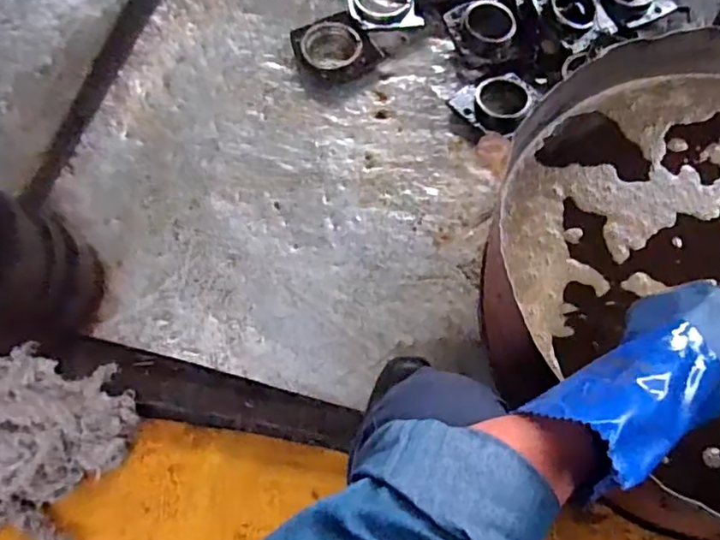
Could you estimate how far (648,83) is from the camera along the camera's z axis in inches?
28.44

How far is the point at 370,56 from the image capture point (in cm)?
114.2

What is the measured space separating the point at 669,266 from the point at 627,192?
0.102m

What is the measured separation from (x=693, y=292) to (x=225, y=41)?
3.378 ft

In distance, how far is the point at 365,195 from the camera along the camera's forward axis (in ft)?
3.425

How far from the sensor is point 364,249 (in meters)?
0.995

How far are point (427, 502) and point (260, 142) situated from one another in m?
0.894

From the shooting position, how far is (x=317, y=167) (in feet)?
3.524

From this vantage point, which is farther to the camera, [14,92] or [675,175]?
[14,92]

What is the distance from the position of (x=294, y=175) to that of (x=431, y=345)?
0.401 metres

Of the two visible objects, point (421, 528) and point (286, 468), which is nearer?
point (421, 528)

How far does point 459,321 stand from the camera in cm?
91.2

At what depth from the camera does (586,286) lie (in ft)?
2.038

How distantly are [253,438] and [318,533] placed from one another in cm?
63.4

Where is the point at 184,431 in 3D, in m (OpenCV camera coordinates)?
(-0.255, 0.244, 0.920)

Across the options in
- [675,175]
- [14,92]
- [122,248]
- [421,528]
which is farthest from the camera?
[14,92]

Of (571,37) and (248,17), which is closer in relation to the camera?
(571,37)

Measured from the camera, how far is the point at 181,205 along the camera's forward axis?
3.486ft

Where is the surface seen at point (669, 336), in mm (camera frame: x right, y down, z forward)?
(201, 43, 354)

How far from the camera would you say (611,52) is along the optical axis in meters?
0.668

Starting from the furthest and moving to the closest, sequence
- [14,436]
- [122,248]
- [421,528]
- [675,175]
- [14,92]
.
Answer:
[14,92], [122,248], [14,436], [675,175], [421,528]

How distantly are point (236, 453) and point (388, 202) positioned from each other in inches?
18.63

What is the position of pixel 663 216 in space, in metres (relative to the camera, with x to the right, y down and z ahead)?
(0.356, -0.063, 0.643)
